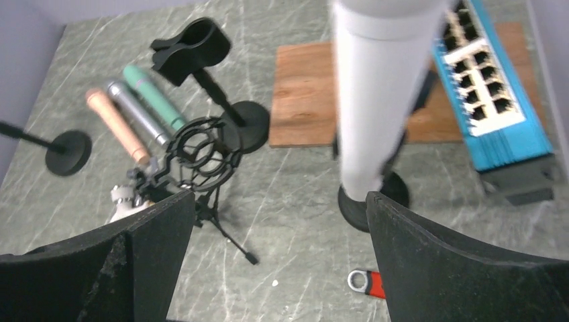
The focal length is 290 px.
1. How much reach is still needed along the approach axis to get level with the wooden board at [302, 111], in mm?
Approximately 335 millimeters.
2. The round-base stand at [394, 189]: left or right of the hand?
Right.
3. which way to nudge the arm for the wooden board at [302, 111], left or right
Right.
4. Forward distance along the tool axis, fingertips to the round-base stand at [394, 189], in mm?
Approximately 174 millimeters.
